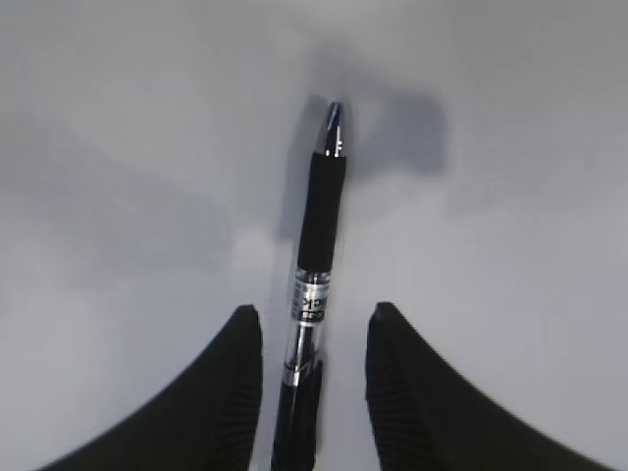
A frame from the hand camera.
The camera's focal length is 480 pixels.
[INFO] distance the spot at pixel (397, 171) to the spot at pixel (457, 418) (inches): 3.8
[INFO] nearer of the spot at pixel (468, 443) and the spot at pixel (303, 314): spot at pixel (468, 443)
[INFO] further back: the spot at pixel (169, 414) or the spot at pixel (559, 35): spot at pixel (559, 35)
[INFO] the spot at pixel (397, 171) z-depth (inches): 6.2
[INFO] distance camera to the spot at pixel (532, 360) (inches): 7.0
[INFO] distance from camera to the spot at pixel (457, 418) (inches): 2.8
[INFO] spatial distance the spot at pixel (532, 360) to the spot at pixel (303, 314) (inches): 3.4
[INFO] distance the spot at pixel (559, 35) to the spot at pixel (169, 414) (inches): 5.8
